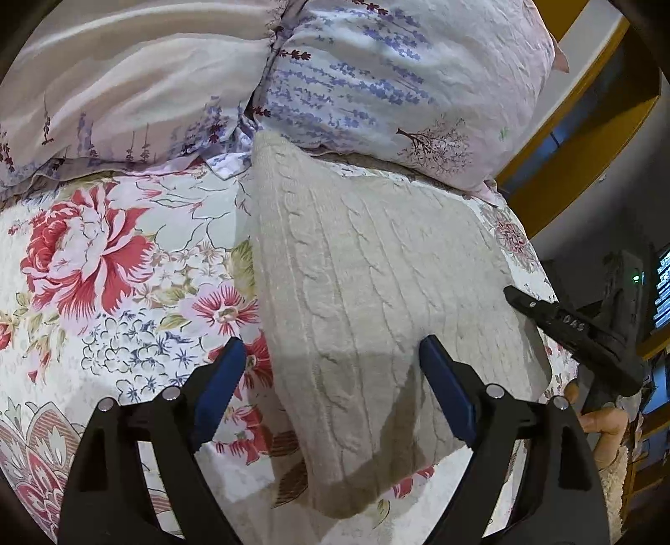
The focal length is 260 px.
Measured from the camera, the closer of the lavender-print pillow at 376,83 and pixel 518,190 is the lavender-print pillow at 376,83.
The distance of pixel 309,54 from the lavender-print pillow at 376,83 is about 70 mm.
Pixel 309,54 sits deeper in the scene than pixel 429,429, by 62 mm.
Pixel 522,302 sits 195 mm from the camera.
